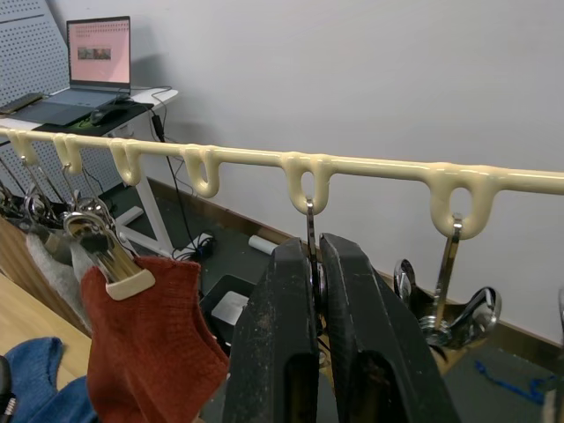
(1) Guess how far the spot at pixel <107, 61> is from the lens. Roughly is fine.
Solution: 116 centimeters
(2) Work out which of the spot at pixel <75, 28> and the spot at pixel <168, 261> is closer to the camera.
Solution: the spot at pixel <168, 261>
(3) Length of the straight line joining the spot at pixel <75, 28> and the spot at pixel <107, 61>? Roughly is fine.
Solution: 20 centimeters
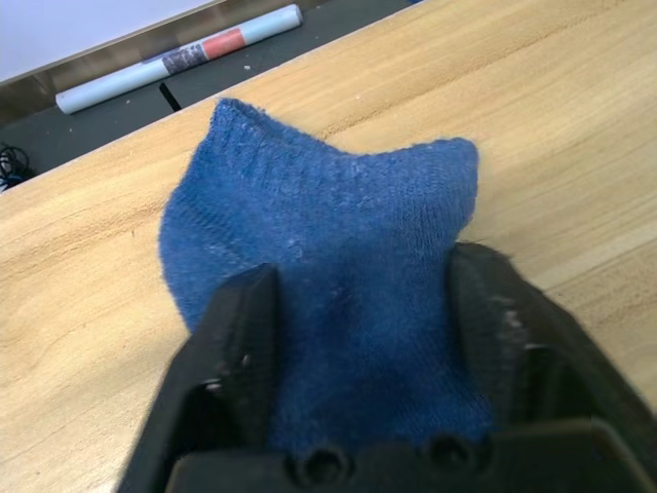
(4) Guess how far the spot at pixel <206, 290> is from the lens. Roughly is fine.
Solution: 11 centimeters
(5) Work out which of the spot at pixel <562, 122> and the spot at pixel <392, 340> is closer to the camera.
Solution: the spot at pixel <392, 340>
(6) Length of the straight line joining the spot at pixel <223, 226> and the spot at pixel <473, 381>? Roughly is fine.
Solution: 7 centimeters
